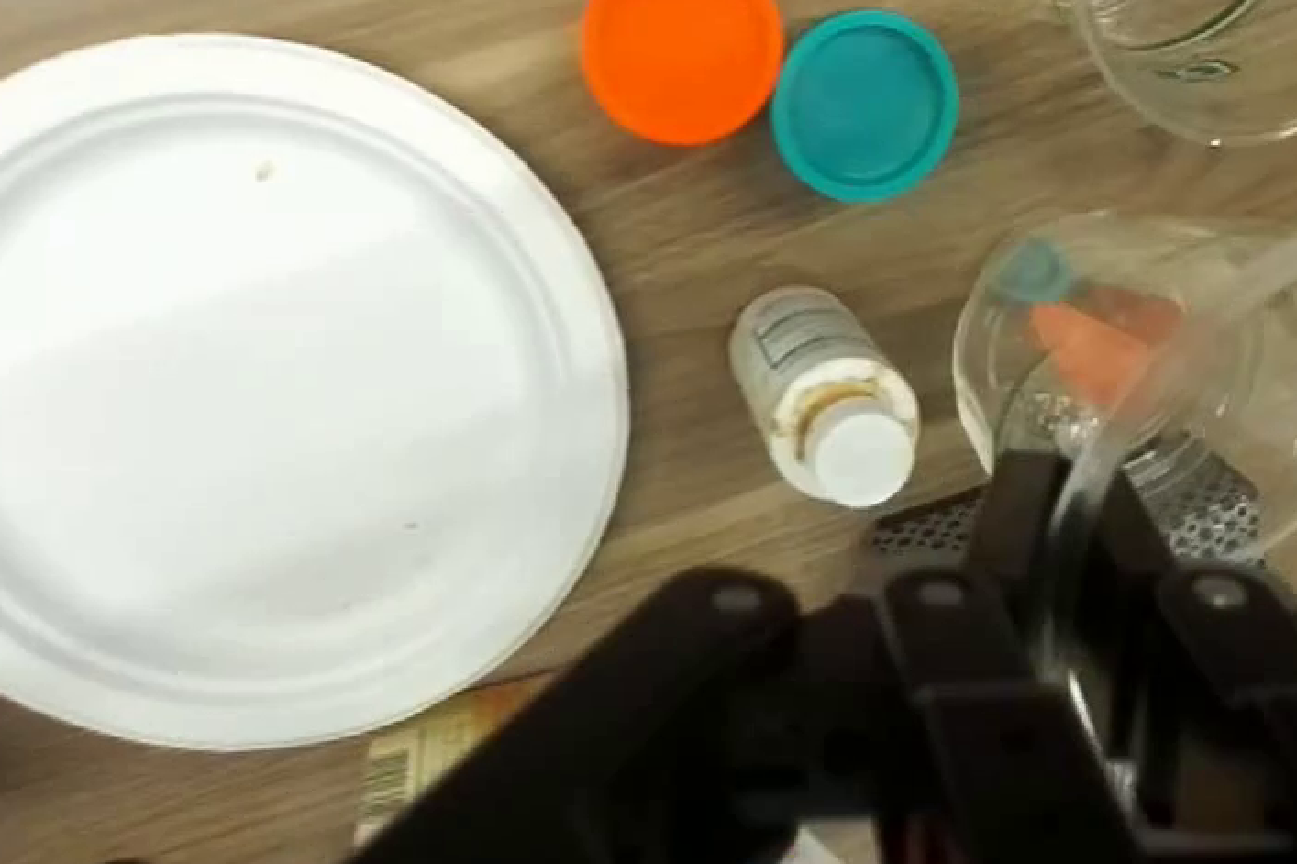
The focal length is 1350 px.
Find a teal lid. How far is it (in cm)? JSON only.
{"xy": [863, 109], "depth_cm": 36.2}
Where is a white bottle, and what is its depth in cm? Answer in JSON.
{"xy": [831, 397], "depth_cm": 35.5}
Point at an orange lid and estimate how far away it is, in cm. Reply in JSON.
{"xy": [685, 35], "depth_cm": 34.3}
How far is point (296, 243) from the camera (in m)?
0.39
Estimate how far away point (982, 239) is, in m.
0.43
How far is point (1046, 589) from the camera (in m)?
0.13
